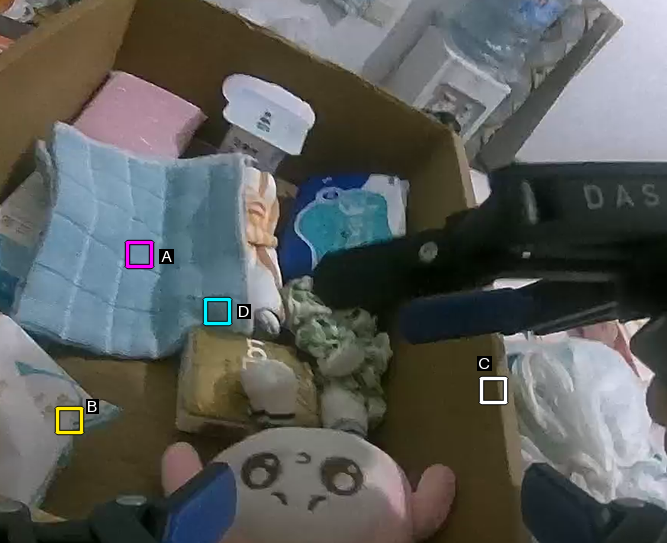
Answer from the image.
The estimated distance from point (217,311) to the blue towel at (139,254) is 5.9cm.
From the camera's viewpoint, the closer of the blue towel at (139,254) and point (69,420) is point (69,420).
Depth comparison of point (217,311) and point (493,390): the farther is point (217,311).
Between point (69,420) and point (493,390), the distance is 18.4cm.
